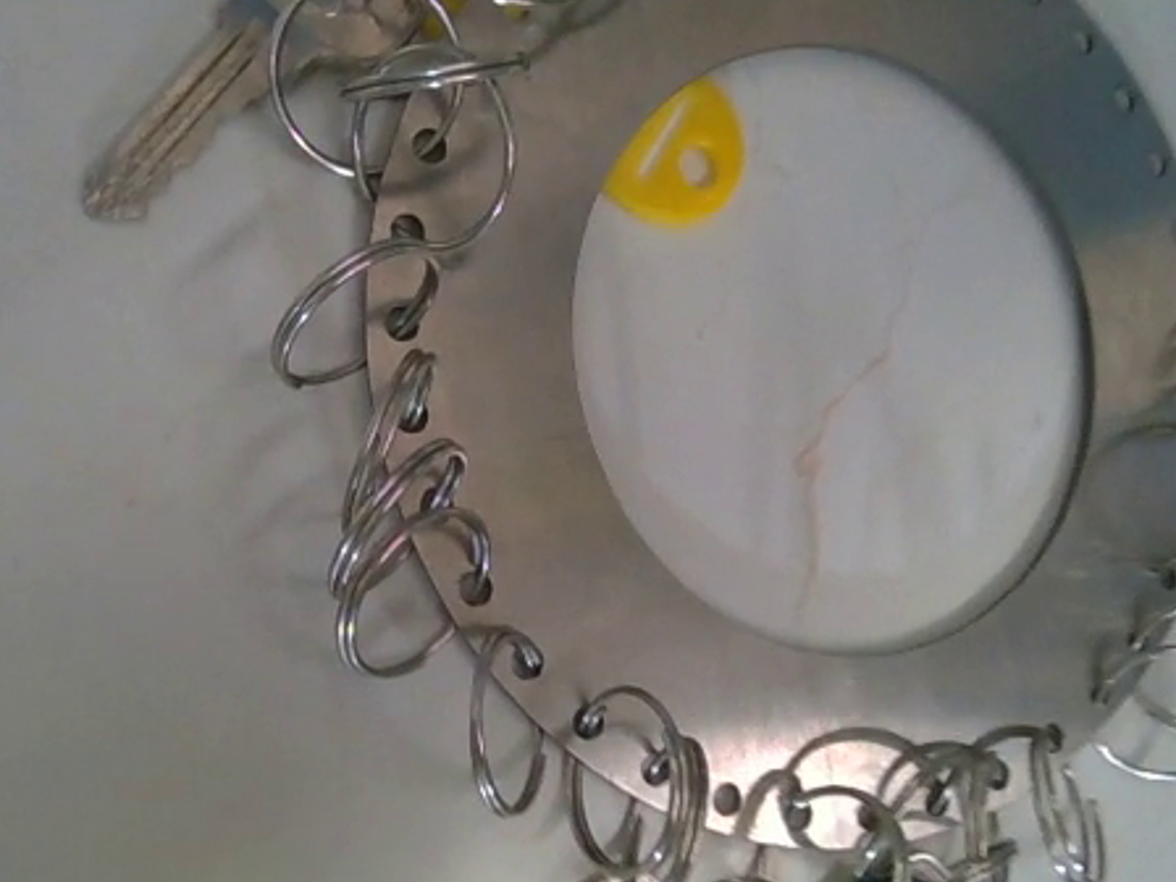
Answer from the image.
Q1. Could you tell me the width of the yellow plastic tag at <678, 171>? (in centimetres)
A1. 1.5

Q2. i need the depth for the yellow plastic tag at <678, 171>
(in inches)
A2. 5.5

